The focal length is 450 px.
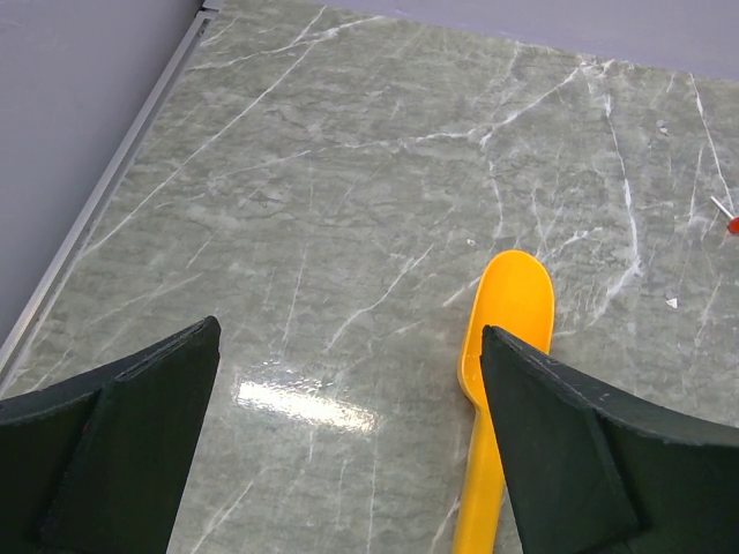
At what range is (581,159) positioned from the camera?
1.445 feet

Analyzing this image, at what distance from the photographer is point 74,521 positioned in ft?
0.25

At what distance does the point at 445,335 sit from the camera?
14.29 inches

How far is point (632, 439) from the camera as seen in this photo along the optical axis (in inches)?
2.59

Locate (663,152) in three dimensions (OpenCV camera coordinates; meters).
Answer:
(0.295, -0.127, 0.446)

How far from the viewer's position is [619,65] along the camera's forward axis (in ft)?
1.63

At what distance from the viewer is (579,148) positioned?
0.45 m

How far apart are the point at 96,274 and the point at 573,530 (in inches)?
15.73

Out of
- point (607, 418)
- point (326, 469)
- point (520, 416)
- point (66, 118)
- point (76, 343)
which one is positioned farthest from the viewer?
point (66, 118)

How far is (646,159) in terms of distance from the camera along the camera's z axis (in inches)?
17.42

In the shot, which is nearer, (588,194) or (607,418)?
(607,418)

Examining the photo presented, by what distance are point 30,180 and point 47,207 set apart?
0.03 m

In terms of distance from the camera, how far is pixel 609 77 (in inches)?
19.19

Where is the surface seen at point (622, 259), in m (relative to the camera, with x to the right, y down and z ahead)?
(0.225, -0.018, 0.396)

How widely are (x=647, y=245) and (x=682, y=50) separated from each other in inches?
9.63

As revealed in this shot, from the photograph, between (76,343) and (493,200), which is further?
(493,200)

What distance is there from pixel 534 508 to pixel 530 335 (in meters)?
0.23
